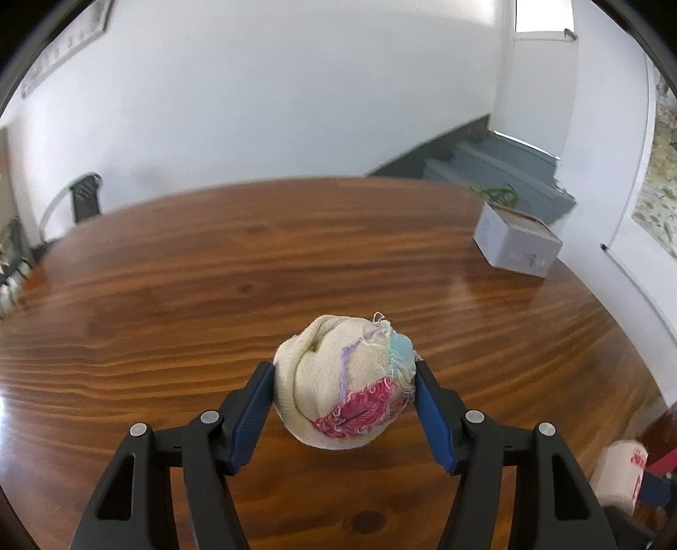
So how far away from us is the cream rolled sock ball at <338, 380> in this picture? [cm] 9.5 centimetres
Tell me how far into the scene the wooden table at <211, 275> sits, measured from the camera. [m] 0.228 metres
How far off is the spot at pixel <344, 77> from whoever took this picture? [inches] 43.4 inches
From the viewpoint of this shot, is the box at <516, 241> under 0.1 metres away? nope
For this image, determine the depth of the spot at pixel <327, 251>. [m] 0.268 metres
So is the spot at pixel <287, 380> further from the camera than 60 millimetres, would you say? yep
